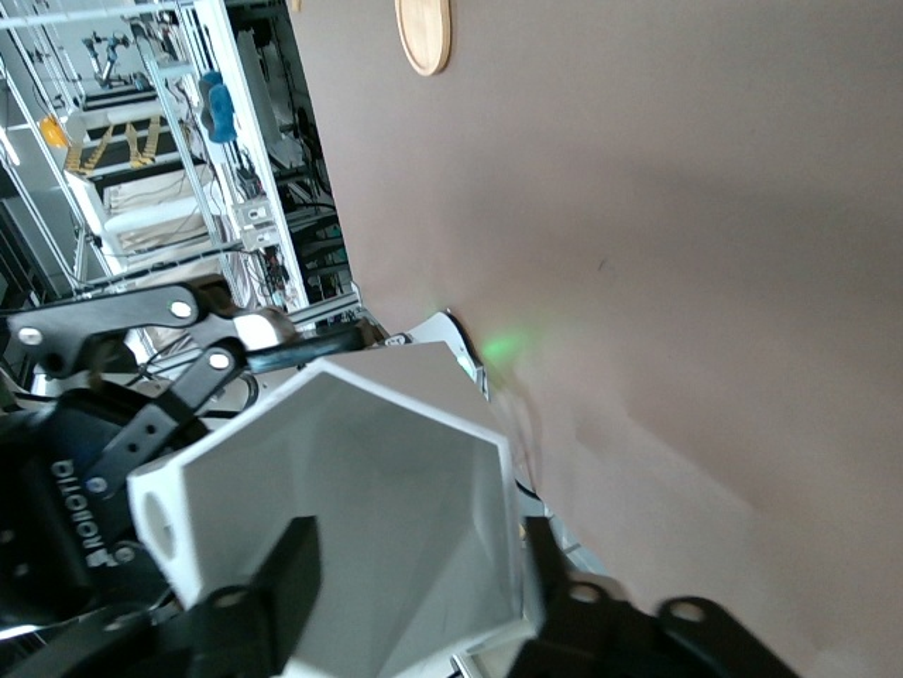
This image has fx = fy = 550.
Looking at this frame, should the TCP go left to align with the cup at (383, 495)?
Yes.
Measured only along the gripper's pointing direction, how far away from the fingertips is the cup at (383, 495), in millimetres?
22 millimetres.
